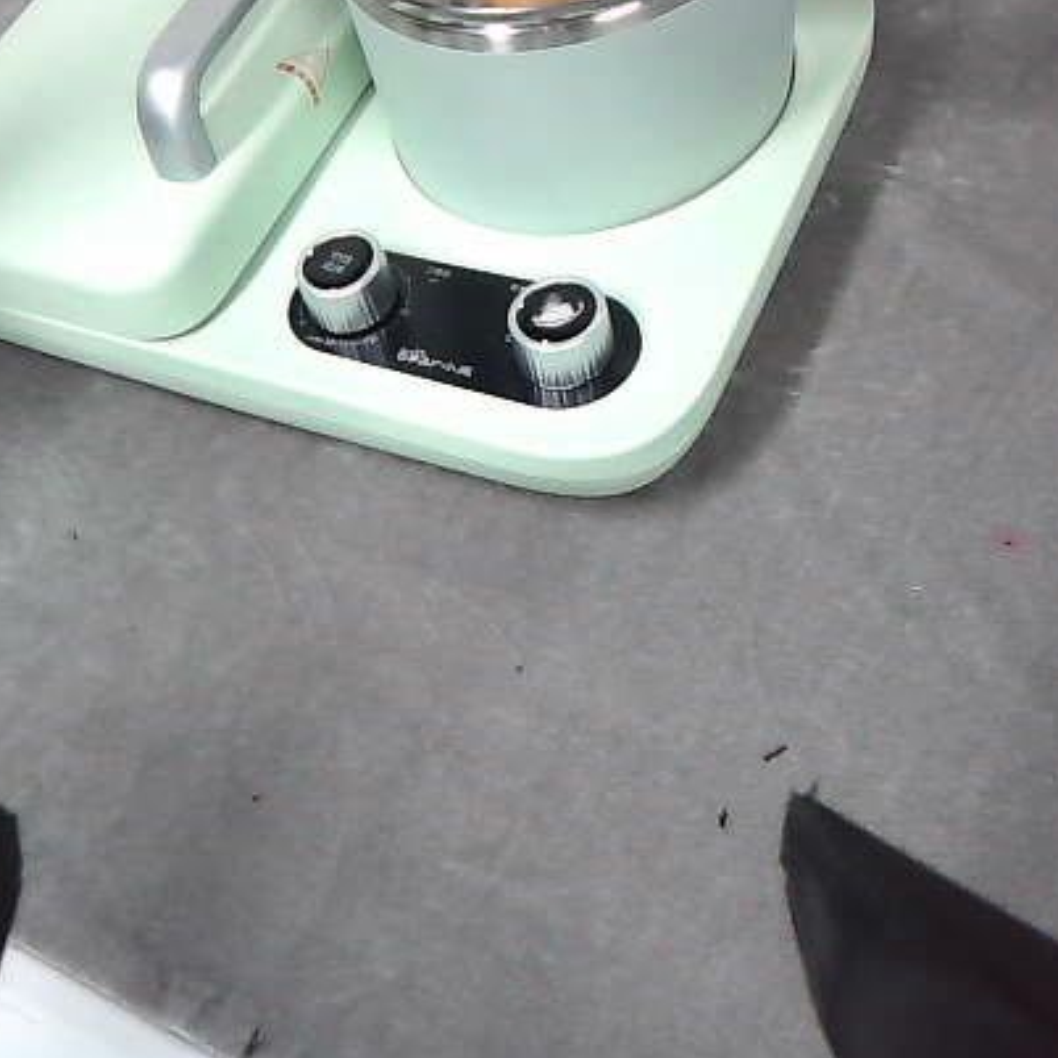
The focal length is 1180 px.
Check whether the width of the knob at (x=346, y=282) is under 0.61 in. no
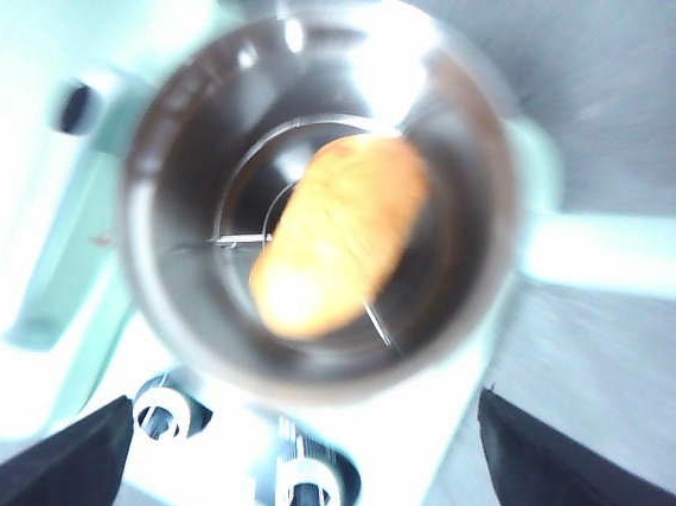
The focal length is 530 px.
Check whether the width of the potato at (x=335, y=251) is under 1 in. no
